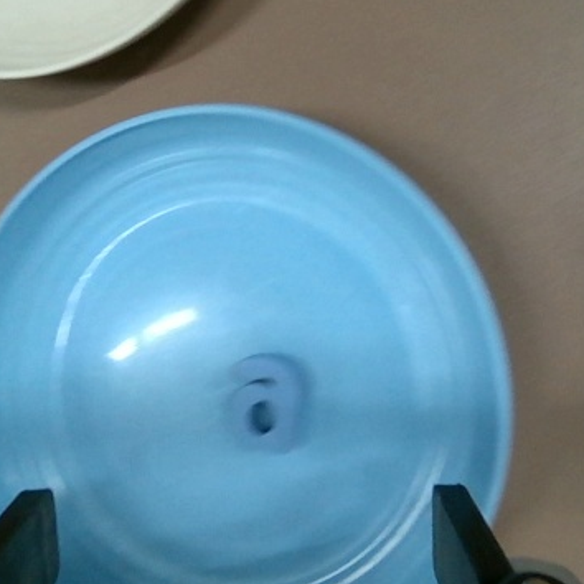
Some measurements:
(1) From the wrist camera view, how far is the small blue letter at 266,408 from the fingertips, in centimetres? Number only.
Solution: 7.0
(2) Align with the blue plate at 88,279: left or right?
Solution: left
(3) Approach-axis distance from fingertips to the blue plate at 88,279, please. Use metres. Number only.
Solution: 0.087
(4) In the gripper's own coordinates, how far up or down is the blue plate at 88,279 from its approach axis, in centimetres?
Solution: 4.4 up
